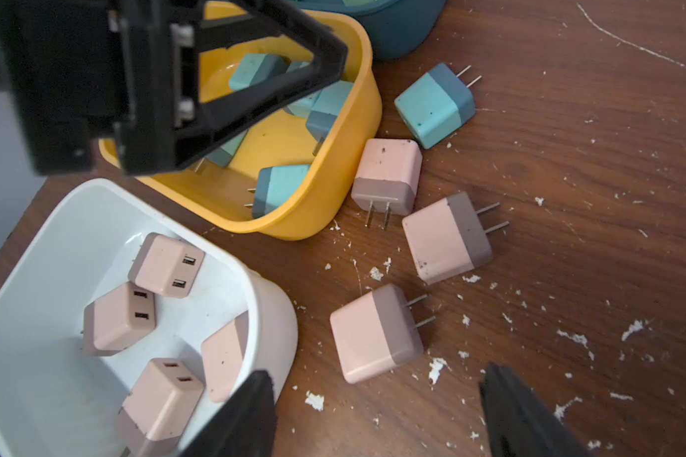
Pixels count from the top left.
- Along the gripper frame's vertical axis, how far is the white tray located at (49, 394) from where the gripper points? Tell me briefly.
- The gripper should go 6.0 in down.
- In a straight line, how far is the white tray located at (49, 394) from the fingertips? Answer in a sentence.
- The straight-line distance between the gripper tips and the white tray is 12.1 in.
